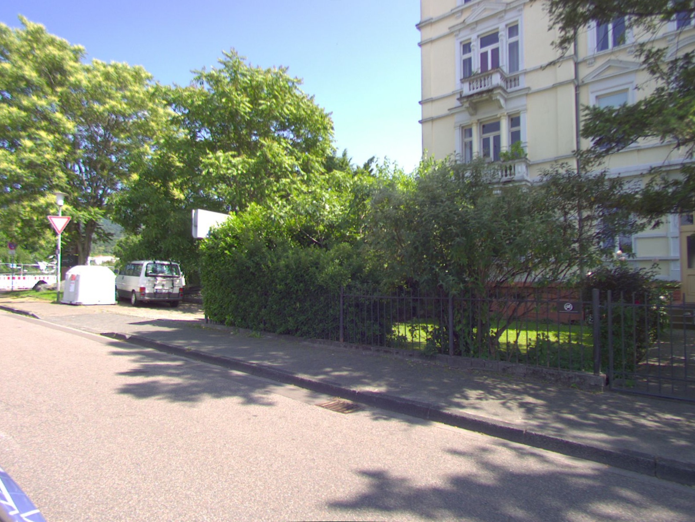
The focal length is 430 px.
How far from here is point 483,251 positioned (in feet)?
21.9

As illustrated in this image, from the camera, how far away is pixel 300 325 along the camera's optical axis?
9.05 meters

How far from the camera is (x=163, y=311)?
17.5 meters

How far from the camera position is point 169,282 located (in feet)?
57.4

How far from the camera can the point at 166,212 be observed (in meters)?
17.9

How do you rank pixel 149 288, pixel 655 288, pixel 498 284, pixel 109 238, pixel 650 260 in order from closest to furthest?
pixel 498 284, pixel 655 288, pixel 650 260, pixel 149 288, pixel 109 238

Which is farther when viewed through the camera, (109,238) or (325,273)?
(109,238)

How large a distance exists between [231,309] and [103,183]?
1935 cm

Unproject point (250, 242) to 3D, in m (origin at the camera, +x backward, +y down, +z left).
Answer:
(-10.04, -0.41, 2.26)

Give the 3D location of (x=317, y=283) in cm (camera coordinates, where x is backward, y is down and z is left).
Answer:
(-871, 44, 60)

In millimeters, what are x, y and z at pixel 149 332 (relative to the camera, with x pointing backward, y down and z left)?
(-10431, 1679, 4806)

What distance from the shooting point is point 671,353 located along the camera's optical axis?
9815 mm

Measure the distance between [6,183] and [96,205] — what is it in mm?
4485

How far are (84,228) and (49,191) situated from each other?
2.75m

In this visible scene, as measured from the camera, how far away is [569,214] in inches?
253

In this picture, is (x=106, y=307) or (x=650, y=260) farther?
(x=106, y=307)

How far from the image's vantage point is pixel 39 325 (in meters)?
12.0

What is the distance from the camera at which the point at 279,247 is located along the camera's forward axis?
32.1 ft

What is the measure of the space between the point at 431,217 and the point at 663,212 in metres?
3.85

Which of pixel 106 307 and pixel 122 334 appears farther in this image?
pixel 106 307

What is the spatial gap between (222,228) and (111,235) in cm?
1960

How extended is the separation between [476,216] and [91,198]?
982 inches

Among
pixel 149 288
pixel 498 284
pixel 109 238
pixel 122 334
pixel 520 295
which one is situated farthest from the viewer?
pixel 109 238
